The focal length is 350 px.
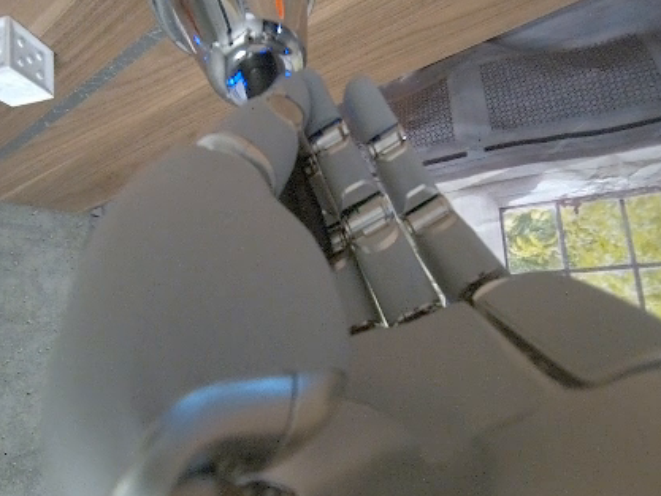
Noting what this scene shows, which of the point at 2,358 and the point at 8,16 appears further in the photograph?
the point at 2,358

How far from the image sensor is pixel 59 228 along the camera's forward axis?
2.845 feet

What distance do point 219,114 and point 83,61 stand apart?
187mm

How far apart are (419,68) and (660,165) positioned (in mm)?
297

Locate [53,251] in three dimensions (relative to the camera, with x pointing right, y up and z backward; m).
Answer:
(-0.697, -0.007, -0.845)

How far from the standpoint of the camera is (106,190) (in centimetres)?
77.2

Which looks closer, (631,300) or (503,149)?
(631,300)

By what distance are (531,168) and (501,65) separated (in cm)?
13.8

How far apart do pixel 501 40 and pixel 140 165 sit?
64.0cm

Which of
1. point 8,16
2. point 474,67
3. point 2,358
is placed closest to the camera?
point 8,16

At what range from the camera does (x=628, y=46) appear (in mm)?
415

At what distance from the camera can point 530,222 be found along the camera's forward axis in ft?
1.31

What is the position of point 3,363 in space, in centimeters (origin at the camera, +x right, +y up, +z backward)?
(-70.0, -22.8, -71.4)

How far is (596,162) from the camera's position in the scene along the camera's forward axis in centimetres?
38.5

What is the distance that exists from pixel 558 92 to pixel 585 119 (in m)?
0.04

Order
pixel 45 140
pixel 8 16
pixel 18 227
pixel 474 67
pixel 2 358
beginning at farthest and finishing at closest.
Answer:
pixel 18 227, pixel 2 358, pixel 45 140, pixel 474 67, pixel 8 16

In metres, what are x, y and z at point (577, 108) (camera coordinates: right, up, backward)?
(0.272, 0.142, -0.406)

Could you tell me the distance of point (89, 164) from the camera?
640 millimetres

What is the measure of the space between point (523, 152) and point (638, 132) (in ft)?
0.34

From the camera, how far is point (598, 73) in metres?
0.41

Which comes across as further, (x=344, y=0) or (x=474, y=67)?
(x=474, y=67)

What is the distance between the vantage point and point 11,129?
1.646 feet

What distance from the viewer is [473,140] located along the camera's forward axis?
0.43 metres
